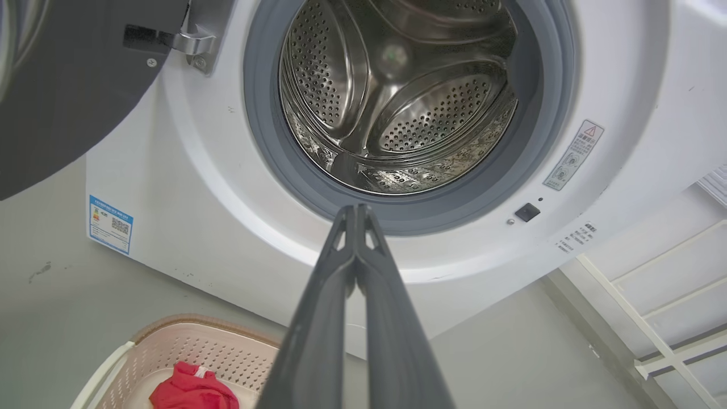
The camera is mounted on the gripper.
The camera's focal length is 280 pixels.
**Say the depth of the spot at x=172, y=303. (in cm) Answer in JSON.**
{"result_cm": 49.5}

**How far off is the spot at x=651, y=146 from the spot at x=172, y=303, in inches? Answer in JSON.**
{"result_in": 28.2}

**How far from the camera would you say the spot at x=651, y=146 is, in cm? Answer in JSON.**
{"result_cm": 27.4}

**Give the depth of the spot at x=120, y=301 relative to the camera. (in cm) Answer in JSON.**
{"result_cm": 45.6}

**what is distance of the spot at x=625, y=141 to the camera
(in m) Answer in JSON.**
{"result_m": 0.283}

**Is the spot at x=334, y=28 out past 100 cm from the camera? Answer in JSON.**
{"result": false}

